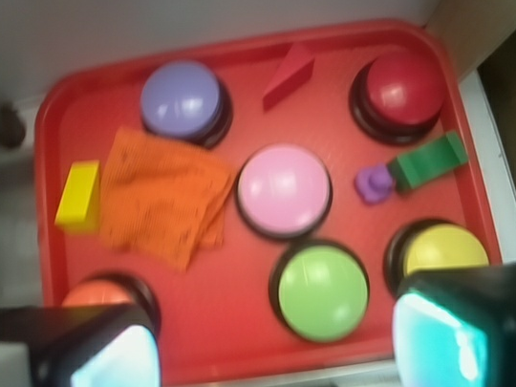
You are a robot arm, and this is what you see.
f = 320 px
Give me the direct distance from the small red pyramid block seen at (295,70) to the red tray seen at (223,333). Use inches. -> 9.6 inches
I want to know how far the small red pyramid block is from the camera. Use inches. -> 11.1 inches
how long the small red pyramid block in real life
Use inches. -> 2.3 inches
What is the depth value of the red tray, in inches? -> 10.8 inches
